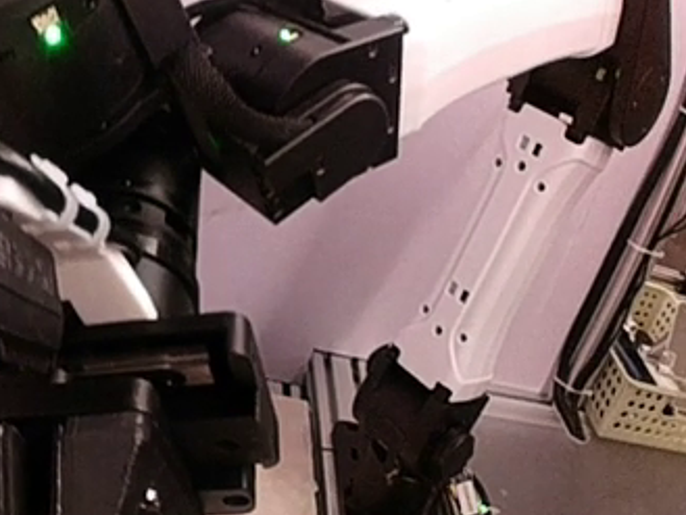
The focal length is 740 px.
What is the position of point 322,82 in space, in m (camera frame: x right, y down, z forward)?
(-0.006, -0.060, 0.249)

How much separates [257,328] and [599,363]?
0.38 meters

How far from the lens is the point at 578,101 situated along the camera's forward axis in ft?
1.37

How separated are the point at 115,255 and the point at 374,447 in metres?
0.42

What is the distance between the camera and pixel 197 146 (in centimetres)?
24.4

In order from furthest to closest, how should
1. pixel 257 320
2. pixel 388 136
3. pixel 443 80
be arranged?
1. pixel 257 320
2. pixel 443 80
3. pixel 388 136

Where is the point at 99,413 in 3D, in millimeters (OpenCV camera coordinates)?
(-55, 36, 159)

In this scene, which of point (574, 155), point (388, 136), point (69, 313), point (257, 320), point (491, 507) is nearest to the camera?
point (69, 313)

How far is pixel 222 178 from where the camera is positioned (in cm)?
25.3

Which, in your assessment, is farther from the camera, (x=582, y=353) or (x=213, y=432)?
(x=582, y=353)

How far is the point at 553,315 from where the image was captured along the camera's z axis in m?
0.78

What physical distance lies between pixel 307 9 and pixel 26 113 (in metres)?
0.13

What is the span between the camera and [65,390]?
163 mm

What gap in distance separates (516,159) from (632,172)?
1.036 feet

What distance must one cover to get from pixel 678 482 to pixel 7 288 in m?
0.80

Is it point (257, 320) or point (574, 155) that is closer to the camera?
point (574, 155)

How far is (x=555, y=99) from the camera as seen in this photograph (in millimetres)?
429

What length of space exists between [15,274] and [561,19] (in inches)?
12.16

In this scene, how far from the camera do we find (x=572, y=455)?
731 mm

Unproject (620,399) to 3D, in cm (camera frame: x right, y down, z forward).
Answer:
(30.2, 14.8, 75.0)

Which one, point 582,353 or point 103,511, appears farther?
point 582,353

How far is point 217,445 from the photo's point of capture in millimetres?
188

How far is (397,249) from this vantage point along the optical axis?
2.368 ft
